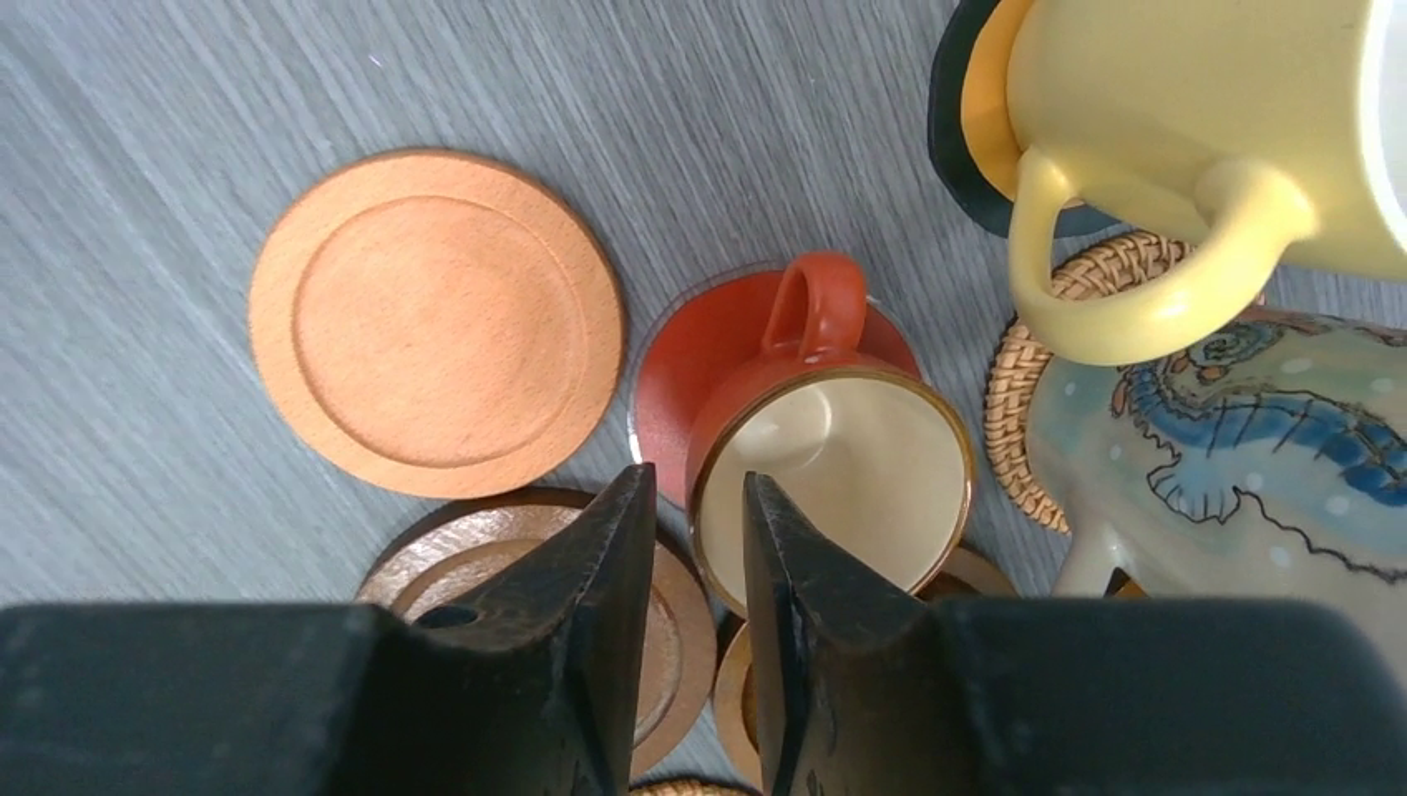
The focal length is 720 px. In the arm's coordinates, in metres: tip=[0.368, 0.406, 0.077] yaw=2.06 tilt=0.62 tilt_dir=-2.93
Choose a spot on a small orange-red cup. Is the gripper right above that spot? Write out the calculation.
Small orange-red cup: at (823, 415)
Spot straight below the gripper: (689, 472)
Error right in the image ≈ 0.040 m
Error up in the image ≈ 0.001 m
Image right, in the arm's axes = (cos(yaw), sin(yaw)) = (cos(2.06), sin(2.06)) = (-0.470, 0.883)
Image up, in the arm's axes = (-sin(yaw), cos(yaw)) = (-0.883, -0.470)
Move = error right * image right + error up * image up = 0.040 * (-0.470, 0.883) + 0.001 * (-0.883, -0.470) = (-0.020, 0.035) m
Goal = tip + move = (0.368, 0.406) + (-0.020, 0.035) = (0.348, 0.441) m
Distance to move = sqrt((-0.020)^2 + 0.035^2) = 0.040 m
Lined up (within 0.02 m)? 0.040 >= 0.02, so no
